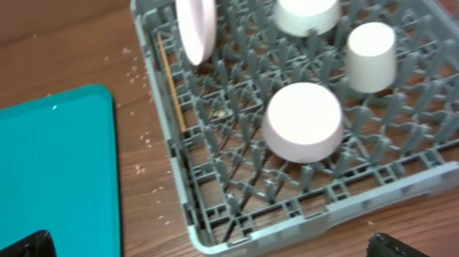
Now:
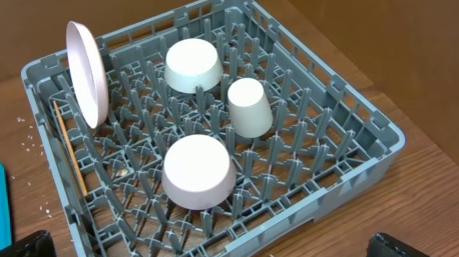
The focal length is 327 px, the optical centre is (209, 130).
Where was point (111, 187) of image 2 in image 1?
[211, 127]
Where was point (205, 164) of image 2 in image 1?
[315, 117]
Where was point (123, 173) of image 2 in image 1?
[221, 114]
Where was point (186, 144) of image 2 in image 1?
[295, 92]
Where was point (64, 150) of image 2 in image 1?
[166, 84]
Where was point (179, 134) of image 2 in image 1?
[283, 80]
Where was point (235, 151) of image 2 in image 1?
[344, 105]
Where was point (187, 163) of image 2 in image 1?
[295, 113]
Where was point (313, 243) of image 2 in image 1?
[422, 219]
